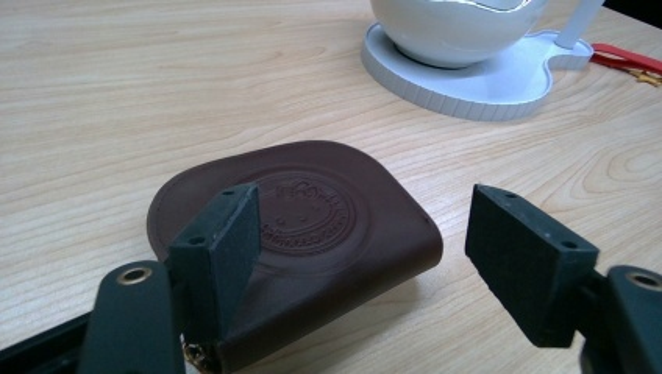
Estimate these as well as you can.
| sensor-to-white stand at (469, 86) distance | 0.267 m |
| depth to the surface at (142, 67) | 0.252 m |
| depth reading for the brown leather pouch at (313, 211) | 0.141 m |
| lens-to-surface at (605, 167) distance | 0.238 m |
